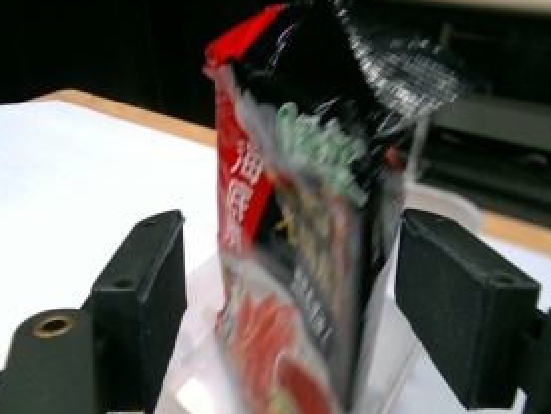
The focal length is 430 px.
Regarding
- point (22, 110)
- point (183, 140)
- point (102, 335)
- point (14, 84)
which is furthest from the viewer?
point (14, 84)

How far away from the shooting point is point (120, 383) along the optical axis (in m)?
0.069

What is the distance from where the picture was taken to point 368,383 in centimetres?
27.5

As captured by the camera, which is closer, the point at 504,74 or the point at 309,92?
the point at 309,92

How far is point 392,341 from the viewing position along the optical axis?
304 mm

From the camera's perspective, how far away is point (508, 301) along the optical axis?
0.232 ft

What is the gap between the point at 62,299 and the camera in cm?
31.8

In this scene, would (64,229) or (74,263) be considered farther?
(64,229)

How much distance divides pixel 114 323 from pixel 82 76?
1457mm

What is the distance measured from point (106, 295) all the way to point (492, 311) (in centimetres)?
6.2

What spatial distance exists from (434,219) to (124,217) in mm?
361

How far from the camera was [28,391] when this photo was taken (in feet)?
0.165

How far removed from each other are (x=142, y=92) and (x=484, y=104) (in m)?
1.240

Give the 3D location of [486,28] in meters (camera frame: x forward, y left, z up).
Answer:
(0.974, -0.464, 0.392)

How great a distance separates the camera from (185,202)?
435 mm

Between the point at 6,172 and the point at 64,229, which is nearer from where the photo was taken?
the point at 64,229

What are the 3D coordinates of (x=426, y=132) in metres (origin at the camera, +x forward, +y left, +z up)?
(1.760, -0.602, 0.298)

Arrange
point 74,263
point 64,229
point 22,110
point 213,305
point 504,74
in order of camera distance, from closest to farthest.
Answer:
1. point 213,305
2. point 74,263
3. point 64,229
4. point 22,110
5. point 504,74

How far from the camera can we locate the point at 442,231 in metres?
0.089

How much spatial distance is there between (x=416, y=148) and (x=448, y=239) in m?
1.764

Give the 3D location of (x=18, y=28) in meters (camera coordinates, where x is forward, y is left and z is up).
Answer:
(1.116, 0.684, 0.475)

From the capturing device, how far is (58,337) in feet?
0.196

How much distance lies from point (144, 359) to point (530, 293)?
0.206 feet
